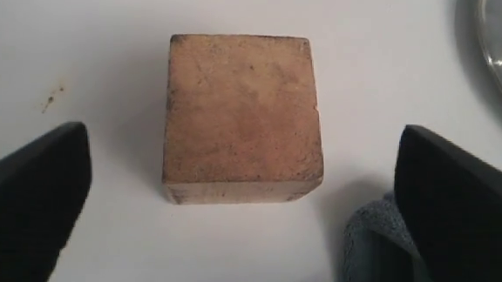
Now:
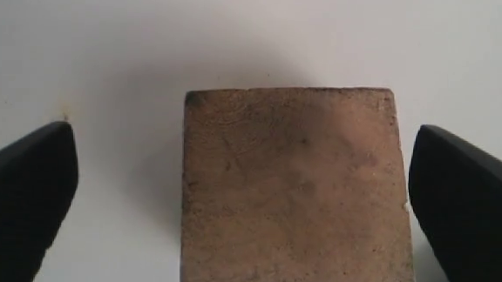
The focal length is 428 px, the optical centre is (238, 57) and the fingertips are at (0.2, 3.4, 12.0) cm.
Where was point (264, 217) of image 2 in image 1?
[223, 112]
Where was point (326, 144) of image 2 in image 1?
[265, 69]
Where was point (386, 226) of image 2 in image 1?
[303, 119]
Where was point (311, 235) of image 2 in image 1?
[254, 124]
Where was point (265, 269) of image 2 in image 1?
[223, 145]
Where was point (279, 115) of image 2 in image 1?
[234, 51]
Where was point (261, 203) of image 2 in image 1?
[221, 104]
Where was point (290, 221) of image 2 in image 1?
[241, 115]
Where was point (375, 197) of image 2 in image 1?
[297, 101]
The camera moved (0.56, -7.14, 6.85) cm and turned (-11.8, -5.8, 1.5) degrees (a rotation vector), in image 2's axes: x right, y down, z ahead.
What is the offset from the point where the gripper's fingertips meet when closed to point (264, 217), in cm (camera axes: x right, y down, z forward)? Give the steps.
In image 1: (223, 112)
Lens distortion: small
Corrected for the turn = (223, 112) rotated by (11.8, 5.8, -1.5) degrees = (267, 23)
Shift in y = 23 - 217 = -194 px
Pixels from centre = 23 - 57 = -34 px
Depth = (focal length · move down - pixels from centre · move ahead) / shift = (428 · (-7.14) - (-34) · 6.85) / (-194) = (-3055.92 - (-232.9)) / (-194) = -2823.02 / (-194) = 14.6 cm
Right of the camera = (x - centre x) · depth / focal length = (264 - 238) · 14.6 / 428 = 0.9 cm
Down from the camera = (y - centre y) · depth / focal length = (217 - 57) · 14.6 / 428 = 5.5 cm
Offset = (right, down, depth) - fingertips = (0.9, 5.5, 14.6) - (0.2, 3.4, 12.0) = (0.7, 2.1, 2.6) cm
Would closing now pinch that exact spot? no
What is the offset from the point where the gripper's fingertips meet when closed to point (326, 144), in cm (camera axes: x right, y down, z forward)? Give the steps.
In image 1: (265, 69)
Lens distortion: small
Corrected for the turn = (265, 69) rotated by (11.8, 5.8, -1.5) degrees = (309, -22)
Shift in y = -22 - 144 = -166 px
Pixels from centre = -22 - 57 = -79 px
Depth = (focal length · move down - pixels from centre · move ahead) / shift = (428 · (-7.14) - (-79) · 6.85) / (-166) = (-3055.92 - (-541.15)) / (-166) = -2514.77 / (-166) = 15.1 cm
Right of the camera = (x - centre x) · depth / focal length = (326 - 238) · 15.1 / 428 = 3.1 cm
Down from the camera = (y - centre y) · depth / focal length = (144 - 57) · 15.1 / 428 = 3.1 cm
Offset = (right, down, depth) - fingertips = (3.1, 3.1, 15.1) - (0.2, 3.4, 12.0) = (2.9, -0.3, 3.1) cm
Would closing now pinch that exact spot? no
